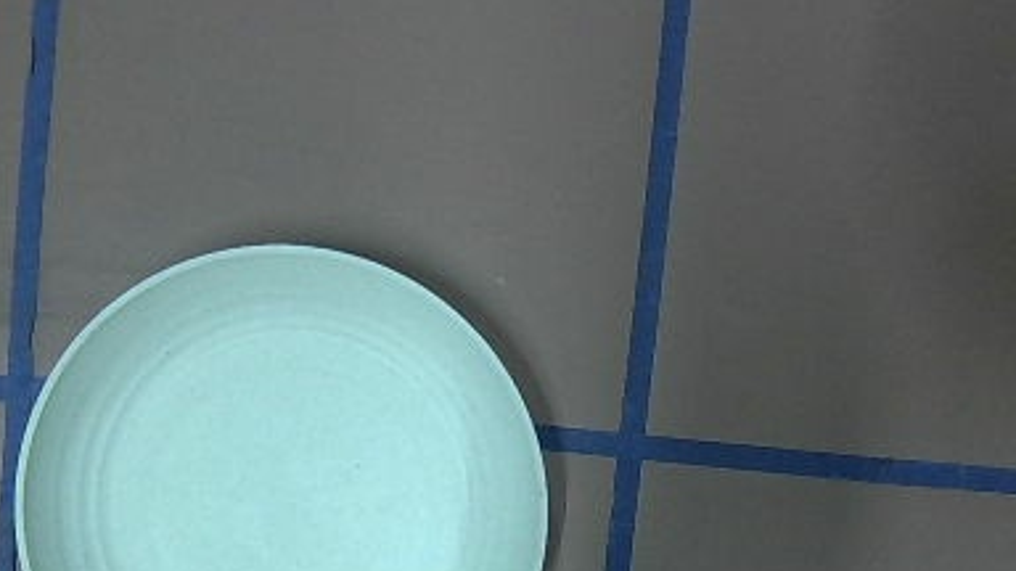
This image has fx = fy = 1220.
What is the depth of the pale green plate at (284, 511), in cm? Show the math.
Physical size ≈ 20.1 cm
Edges: (17, 510), (549, 510)
Apparent size = 549 - 17 = 532 px
Distance from the camera = focal length · physical size / apparent size = 1220 · 20.1 / 532 = 46.1 cm
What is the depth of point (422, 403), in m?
0.48
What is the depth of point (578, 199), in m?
0.48
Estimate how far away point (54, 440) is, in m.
0.47
